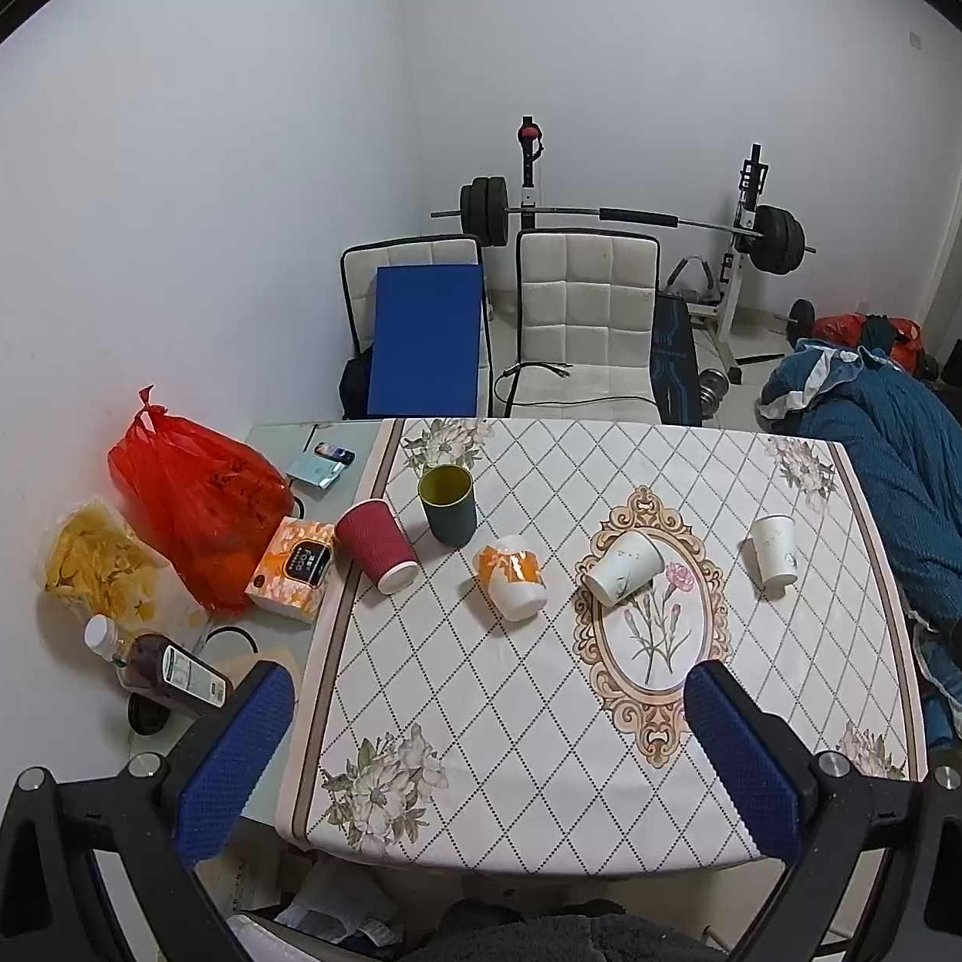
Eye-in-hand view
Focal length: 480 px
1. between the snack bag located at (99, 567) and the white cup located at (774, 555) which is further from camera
The white cup
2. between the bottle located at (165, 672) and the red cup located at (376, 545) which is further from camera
The red cup
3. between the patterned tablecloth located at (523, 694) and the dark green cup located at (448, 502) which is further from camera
The dark green cup
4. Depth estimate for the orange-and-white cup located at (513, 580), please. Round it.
22 inches
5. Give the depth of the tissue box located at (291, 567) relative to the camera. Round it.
24 inches
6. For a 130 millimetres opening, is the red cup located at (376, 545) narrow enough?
Yes
